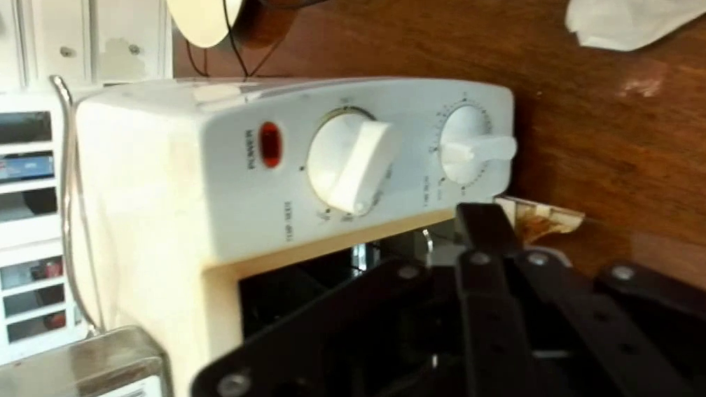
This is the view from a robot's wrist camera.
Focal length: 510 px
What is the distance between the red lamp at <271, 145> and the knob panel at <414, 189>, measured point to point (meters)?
0.078 m.
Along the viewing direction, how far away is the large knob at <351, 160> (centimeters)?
19.6 cm.
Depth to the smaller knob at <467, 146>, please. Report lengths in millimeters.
232 mm.
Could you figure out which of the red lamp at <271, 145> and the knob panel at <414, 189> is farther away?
The knob panel.
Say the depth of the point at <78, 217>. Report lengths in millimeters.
313 mm.
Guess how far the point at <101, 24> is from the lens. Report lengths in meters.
1.423 m.
